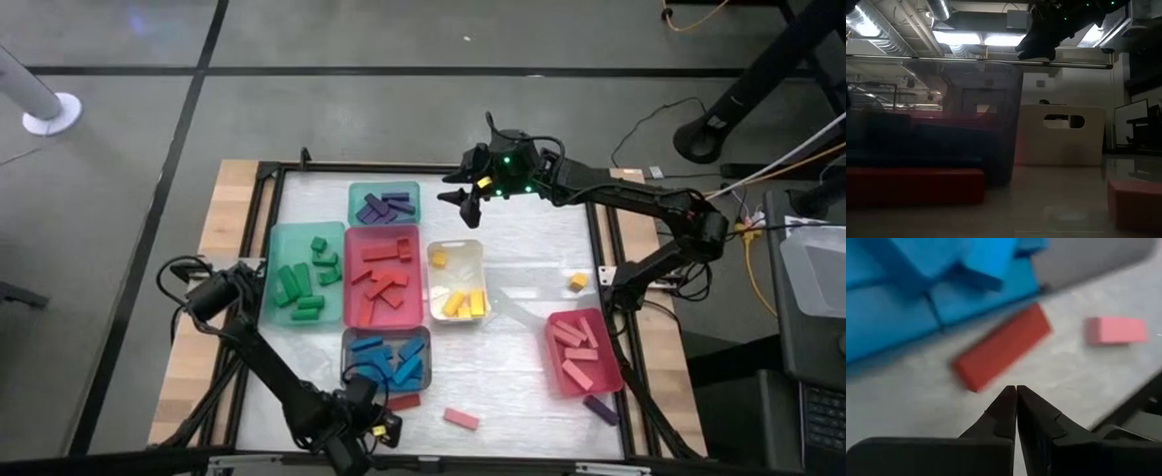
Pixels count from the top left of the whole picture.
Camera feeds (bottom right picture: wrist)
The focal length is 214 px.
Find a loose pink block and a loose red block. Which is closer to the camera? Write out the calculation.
Loose pink block: at (1116, 330), depth ≈ 20.0 cm
Loose red block: at (1001, 348), depth ≈ 14.2 cm
Compare the depths: 14.2 < 20.0
Answer: loose red block
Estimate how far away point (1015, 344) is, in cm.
14.8
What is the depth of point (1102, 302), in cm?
21.6
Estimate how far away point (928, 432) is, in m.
0.132
